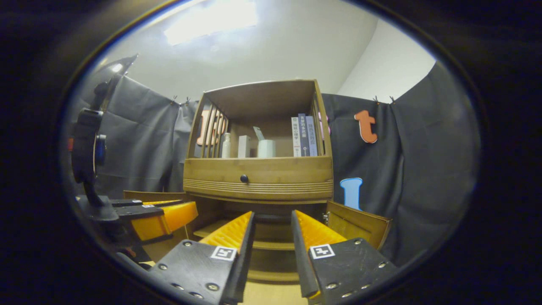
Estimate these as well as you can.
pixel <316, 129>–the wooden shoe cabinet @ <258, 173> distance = 424mm
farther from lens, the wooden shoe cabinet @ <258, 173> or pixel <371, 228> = The wooden shoe cabinet @ <258, 173>
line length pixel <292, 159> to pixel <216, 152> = 564mm
